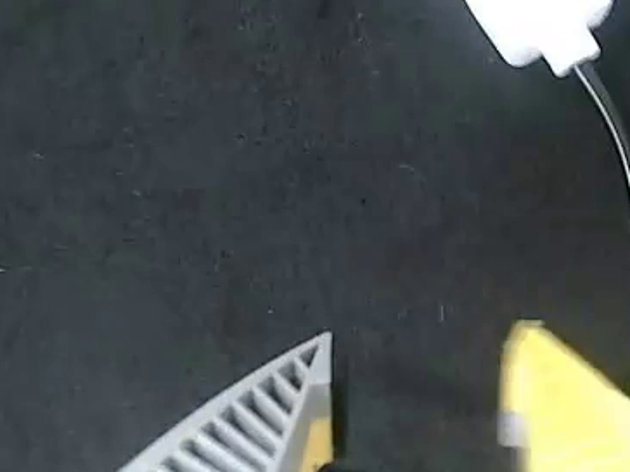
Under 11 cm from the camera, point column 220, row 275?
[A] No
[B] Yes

A

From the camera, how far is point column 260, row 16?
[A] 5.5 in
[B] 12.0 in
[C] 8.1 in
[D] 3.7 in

C

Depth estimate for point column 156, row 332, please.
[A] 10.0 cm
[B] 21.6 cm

B

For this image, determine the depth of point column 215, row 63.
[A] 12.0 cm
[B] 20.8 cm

B

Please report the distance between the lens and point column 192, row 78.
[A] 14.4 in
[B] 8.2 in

B

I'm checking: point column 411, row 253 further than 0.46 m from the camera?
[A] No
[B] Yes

A

